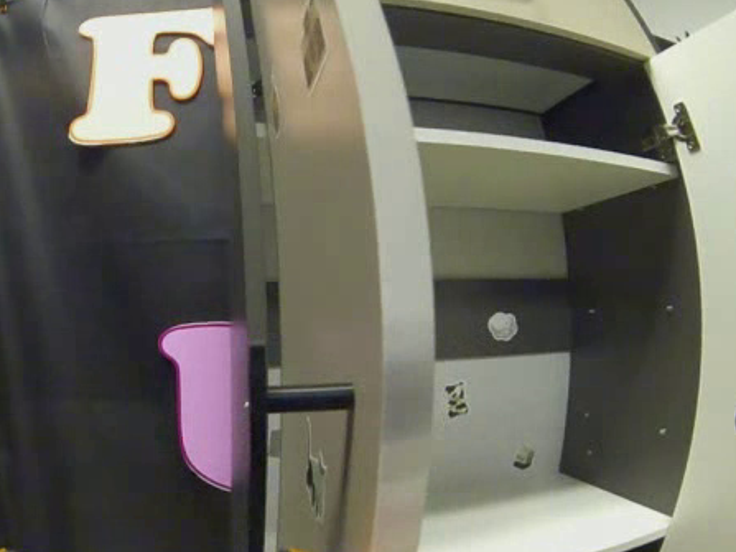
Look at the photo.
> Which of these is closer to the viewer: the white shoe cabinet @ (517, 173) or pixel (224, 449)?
white shoe cabinet @ (517, 173)
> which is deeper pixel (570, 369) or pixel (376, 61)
pixel (570, 369)
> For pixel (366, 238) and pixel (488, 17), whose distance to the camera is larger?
pixel (488, 17)
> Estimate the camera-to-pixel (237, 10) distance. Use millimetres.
369
